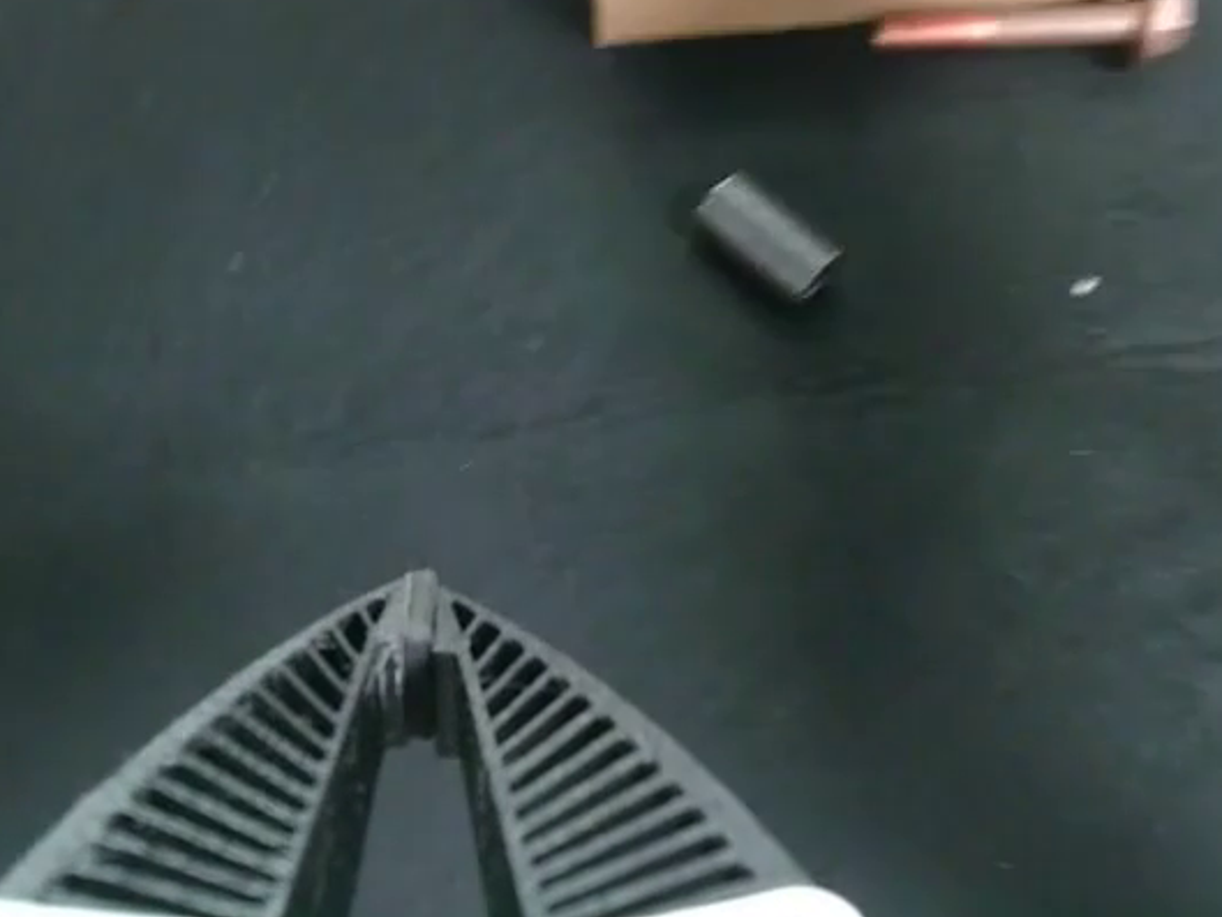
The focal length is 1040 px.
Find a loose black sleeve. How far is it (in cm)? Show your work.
Position in the image: (770, 243)
Endpoints: (708, 194), (824, 285)
Size in pixels = sqrt((824 - 708)**2 + (285 - 194)**2) = 147 px
Actual size ~ 3.7 cm
Distance from the camera = focal length * actual size / size in pixels = 1040 * 3.7 / 147 = 26.2 cm
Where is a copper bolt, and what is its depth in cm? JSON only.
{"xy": [1036, 26], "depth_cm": 27.2}
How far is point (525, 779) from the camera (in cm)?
9.9
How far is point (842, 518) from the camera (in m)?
0.249
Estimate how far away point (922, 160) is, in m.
0.274
